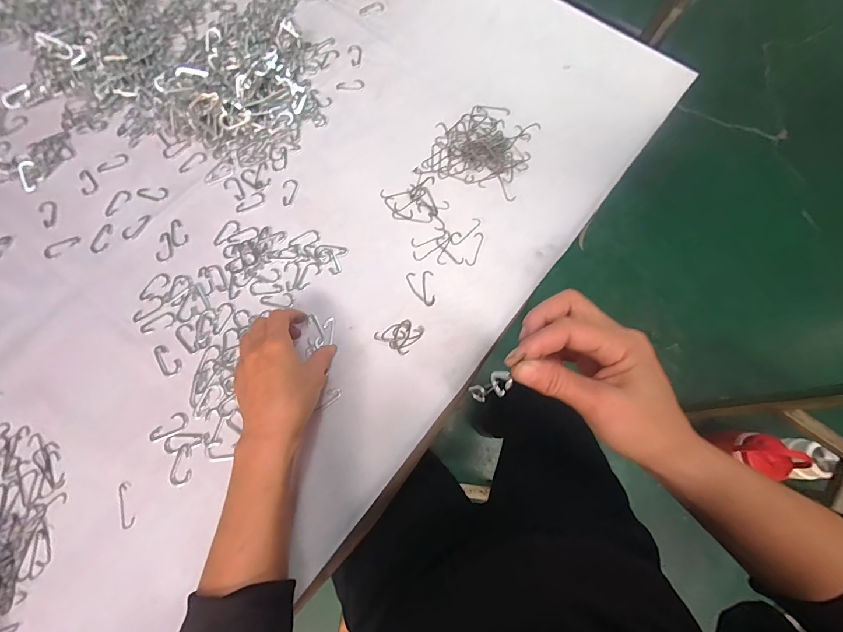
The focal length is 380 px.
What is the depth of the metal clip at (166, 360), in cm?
39.6
